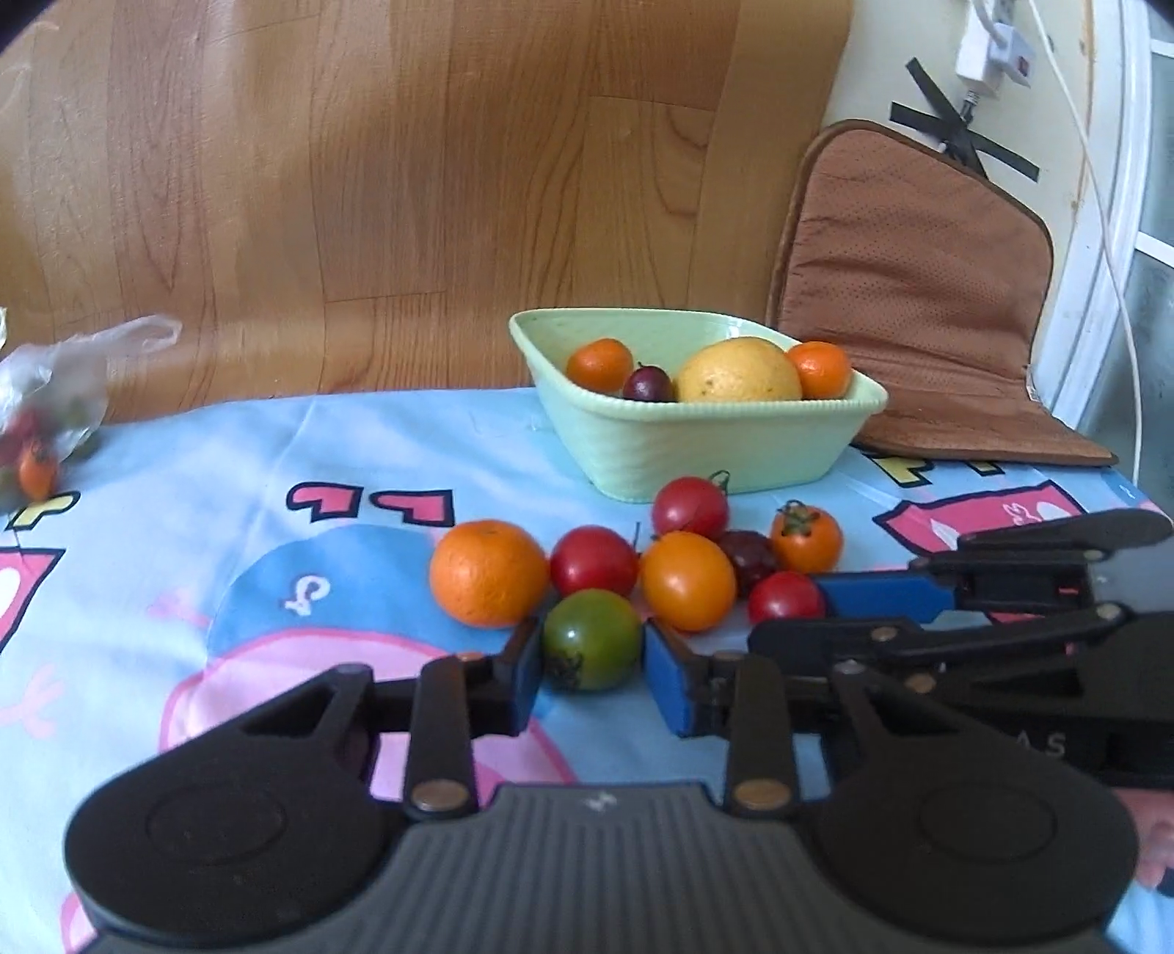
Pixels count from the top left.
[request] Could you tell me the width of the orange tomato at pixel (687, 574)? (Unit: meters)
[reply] ~0.030 meters.
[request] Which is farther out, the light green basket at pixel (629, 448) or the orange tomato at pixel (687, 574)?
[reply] The light green basket.
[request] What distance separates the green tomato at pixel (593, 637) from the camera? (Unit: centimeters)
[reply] ~13.9 centimeters.
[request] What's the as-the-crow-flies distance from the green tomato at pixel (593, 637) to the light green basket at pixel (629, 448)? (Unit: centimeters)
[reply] ~9.9 centimeters.
